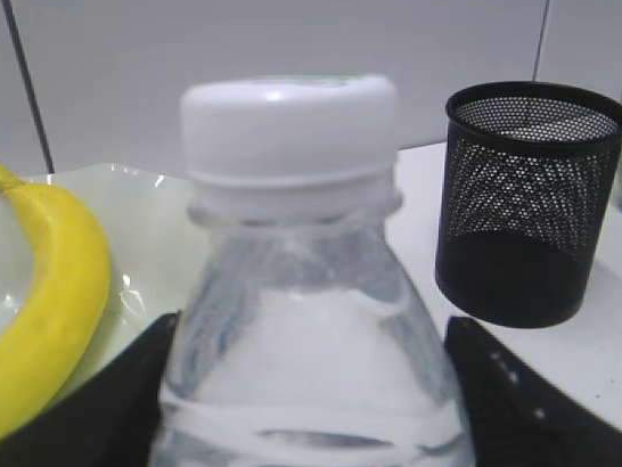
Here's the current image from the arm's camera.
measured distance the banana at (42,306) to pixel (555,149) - 231 mm
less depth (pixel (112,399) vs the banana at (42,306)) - Pixel (112,399)
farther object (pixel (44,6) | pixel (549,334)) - Pixel (44,6)
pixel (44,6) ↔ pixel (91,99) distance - 62 mm
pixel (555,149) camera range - 237 mm
